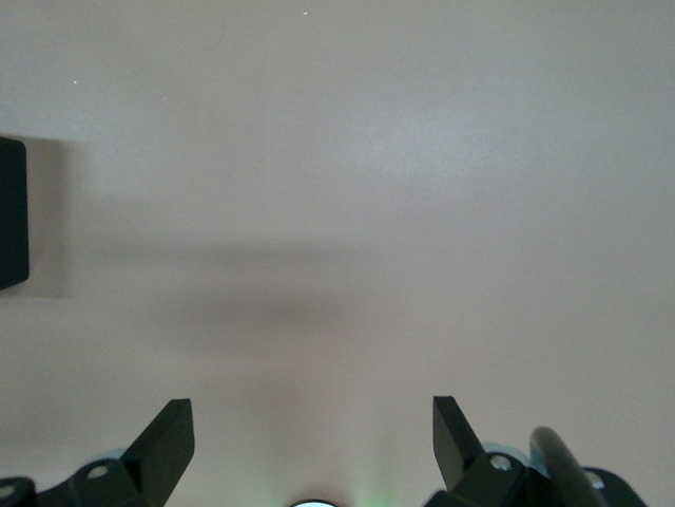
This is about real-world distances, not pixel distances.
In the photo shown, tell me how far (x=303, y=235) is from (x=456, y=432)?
52.8 cm

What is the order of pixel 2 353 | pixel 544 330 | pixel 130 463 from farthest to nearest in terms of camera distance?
pixel 2 353
pixel 544 330
pixel 130 463

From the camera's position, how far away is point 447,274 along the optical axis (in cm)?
63.7

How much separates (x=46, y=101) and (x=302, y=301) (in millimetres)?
495

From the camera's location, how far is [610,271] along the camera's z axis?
62.6 centimetres

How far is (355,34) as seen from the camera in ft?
1.917

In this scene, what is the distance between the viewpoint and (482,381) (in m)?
0.663

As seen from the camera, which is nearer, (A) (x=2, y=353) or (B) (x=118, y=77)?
(B) (x=118, y=77)

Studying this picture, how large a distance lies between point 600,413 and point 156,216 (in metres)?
0.785

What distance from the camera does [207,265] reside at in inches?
25.57

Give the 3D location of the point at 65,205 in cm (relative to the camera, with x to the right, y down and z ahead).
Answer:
(-43.5, -7.9, 64.1)

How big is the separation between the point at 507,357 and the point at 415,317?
165 millimetres

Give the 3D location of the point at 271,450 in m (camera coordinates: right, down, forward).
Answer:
(-0.118, 0.336, 0.699)

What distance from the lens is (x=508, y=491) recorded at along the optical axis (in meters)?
0.094

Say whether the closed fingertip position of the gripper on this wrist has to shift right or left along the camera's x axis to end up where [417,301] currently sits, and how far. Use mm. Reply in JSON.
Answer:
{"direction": "right", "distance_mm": 132}

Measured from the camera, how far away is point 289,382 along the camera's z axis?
677mm

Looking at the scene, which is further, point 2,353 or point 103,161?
point 2,353

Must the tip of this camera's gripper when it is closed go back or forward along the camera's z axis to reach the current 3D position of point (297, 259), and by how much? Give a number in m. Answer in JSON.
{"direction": "forward", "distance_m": 0.478}

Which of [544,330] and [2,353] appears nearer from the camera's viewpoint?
[544,330]

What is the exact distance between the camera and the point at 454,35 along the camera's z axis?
22.82 inches

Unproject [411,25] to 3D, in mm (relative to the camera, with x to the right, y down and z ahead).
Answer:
(102, -328, 580)

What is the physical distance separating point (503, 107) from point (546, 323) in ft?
1.116

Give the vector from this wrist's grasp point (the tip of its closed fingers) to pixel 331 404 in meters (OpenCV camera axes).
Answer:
(-0.003, 0.188, 0.516)

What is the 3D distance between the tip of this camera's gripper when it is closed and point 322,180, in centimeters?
48.9

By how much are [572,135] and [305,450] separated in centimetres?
65.7

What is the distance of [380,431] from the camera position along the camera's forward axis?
2.247 feet

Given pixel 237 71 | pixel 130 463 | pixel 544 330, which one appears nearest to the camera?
pixel 130 463
